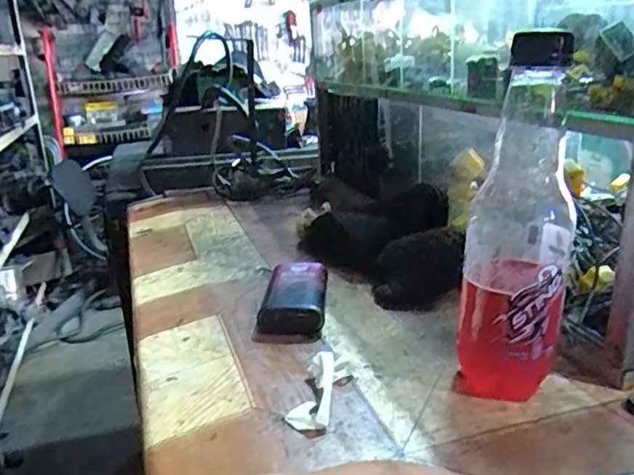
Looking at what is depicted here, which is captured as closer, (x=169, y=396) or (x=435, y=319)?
(x=169, y=396)

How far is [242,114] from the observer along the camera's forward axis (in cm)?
84.6

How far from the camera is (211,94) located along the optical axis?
84.1cm

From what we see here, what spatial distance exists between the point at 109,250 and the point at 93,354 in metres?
0.74

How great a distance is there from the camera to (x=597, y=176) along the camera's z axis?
455mm

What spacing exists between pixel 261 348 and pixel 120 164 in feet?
2.64

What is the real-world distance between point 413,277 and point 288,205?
347 mm

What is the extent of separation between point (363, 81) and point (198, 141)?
0.36 metres

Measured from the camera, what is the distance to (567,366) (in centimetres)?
35.7

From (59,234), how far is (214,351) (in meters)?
2.51

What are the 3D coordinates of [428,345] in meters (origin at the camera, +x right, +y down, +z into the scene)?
(0.077, 0.074, 0.388)

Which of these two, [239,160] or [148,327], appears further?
[239,160]

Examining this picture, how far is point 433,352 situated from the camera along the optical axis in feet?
1.24

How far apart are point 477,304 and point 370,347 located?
9.3 cm

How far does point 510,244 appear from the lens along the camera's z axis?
1.142ft

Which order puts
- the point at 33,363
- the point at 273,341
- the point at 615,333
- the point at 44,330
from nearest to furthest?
1. the point at 615,333
2. the point at 273,341
3. the point at 33,363
4. the point at 44,330

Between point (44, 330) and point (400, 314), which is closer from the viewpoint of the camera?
point (400, 314)

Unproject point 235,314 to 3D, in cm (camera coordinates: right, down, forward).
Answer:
(-6.3, 6.0, 43.8)

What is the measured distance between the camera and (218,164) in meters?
0.85

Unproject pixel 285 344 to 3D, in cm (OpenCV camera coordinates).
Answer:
(-2.2, 7.4, 38.8)

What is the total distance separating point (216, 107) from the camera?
860mm

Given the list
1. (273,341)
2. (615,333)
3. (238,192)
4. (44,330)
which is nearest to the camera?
(615,333)

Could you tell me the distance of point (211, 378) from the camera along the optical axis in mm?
357
